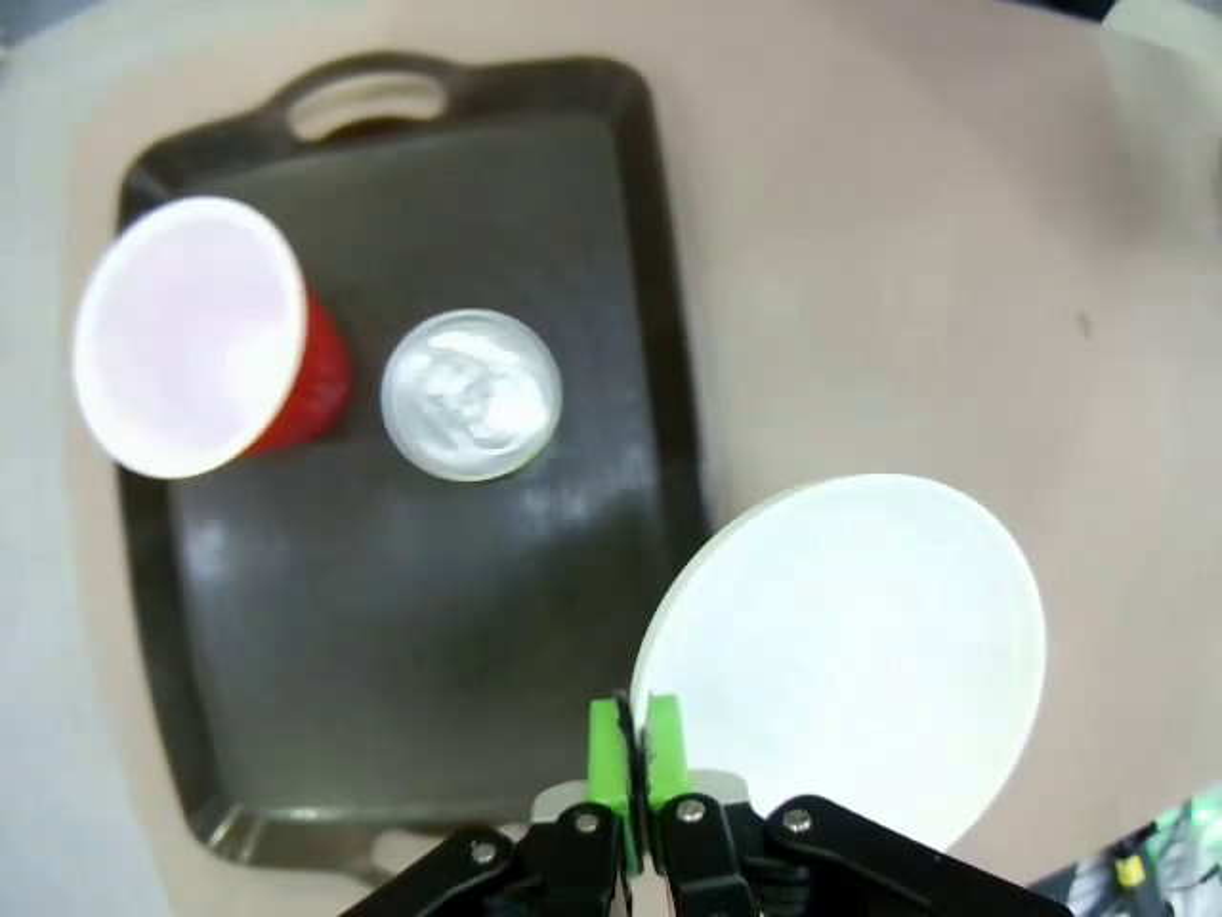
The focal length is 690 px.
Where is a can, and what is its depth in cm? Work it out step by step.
Pixel: (472, 394)
Endpoints: (380, 396), (562, 396)
Size in pixels = 562 - 380 = 182 px
Actual size ≈ 5.9 cm
Distance = focal length * actual size / size in pixels = 690 * 5.9 / 182 = 22.4 cm
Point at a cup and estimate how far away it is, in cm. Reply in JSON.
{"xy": [201, 342], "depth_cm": 21.7}
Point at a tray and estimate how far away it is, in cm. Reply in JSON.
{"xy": [440, 633], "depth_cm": 31.6}
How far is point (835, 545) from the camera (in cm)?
15.8
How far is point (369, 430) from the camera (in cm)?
31.2
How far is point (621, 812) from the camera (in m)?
0.103
